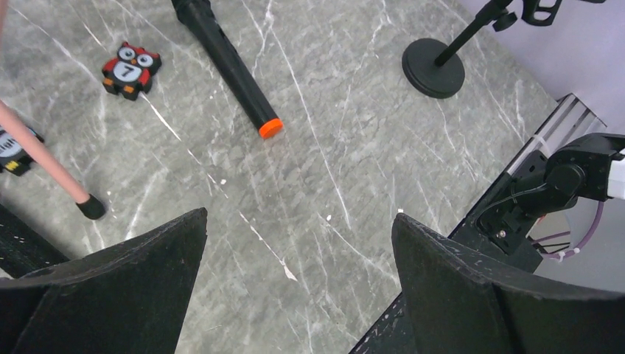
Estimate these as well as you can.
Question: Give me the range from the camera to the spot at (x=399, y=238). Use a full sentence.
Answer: The depth of the spot at (x=399, y=238) is 136mm.

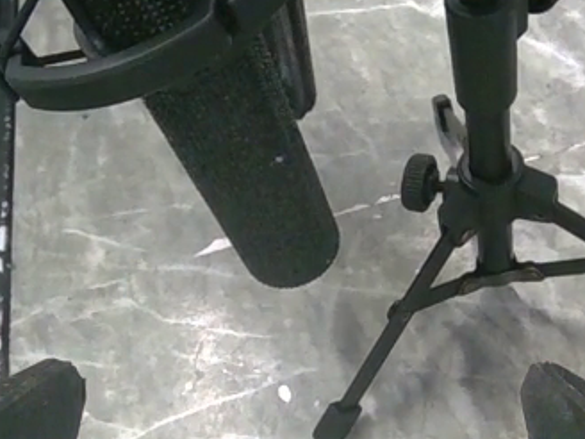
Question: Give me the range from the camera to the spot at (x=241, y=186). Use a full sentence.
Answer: The depth of the spot at (x=241, y=186) is 251mm.

